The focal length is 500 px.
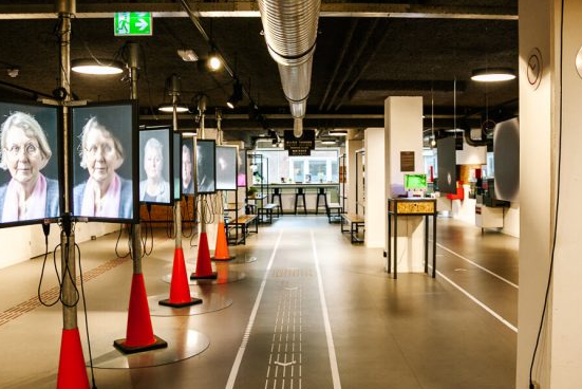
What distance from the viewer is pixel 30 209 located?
2.95 metres

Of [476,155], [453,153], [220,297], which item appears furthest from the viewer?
[476,155]

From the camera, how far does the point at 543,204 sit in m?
2.97

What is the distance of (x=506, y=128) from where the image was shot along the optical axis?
13.5 ft

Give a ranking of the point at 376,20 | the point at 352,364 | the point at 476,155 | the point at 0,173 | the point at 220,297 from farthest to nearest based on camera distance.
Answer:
1. the point at 476,155
2. the point at 220,297
3. the point at 376,20
4. the point at 352,364
5. the point at 0,173

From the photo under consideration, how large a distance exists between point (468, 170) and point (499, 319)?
1166cm

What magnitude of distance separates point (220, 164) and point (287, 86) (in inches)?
105

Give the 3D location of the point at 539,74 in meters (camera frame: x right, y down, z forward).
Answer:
(1.55, -0.75, 2.98)

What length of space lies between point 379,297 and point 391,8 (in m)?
3.78

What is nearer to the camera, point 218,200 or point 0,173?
point 0,173

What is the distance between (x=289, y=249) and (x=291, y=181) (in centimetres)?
1228

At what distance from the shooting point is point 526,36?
317cm

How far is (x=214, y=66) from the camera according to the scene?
5.63 m

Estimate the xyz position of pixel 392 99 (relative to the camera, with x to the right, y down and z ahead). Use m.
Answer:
(1.75, -1.63, 8.44)

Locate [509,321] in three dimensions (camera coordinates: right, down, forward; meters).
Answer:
(2.44, 1.42, 5.37)

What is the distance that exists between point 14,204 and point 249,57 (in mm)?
5293

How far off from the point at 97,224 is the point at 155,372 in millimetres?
11097

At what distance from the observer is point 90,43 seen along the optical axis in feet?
23.0

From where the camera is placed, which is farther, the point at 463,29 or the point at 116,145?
the point at 463,29

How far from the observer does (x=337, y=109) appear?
12215 millimetres

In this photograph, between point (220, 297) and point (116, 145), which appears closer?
point (116, 145)

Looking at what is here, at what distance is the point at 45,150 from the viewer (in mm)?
3010

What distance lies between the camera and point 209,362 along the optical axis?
4421 millimetres
